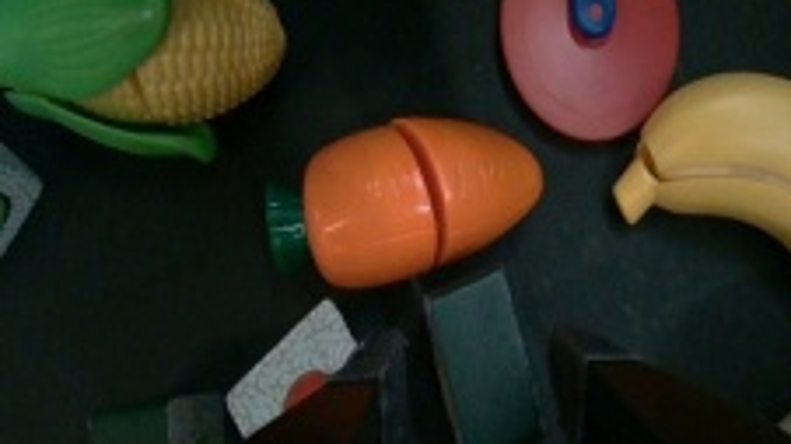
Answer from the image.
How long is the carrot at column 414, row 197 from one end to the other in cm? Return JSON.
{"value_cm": 6.8}
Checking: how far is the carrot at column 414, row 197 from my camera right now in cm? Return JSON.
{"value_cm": 15.3}
